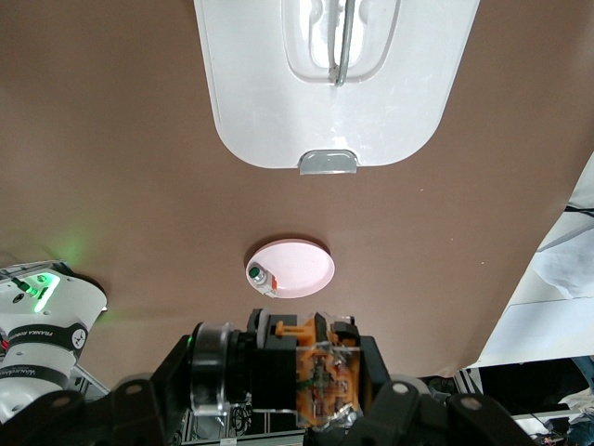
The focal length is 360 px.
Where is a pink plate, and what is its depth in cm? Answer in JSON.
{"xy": [302, 267], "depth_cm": 75.4}
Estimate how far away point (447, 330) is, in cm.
101.5
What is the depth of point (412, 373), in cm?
121.0
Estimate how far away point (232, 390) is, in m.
0.13
